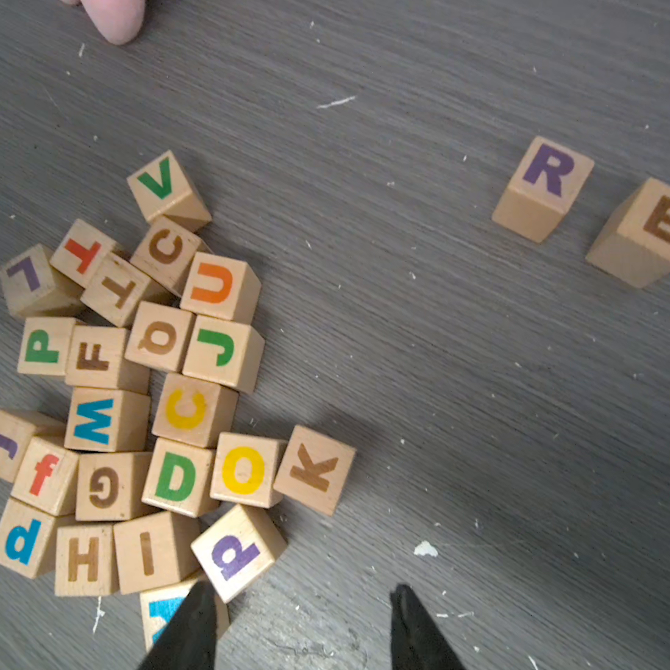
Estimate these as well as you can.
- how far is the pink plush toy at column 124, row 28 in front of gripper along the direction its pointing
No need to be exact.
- Roughly 26 centimeters.
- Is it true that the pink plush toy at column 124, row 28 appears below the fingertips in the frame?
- No.
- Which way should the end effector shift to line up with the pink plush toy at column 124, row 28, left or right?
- Left for the pink plush toy at column 124, row 28.
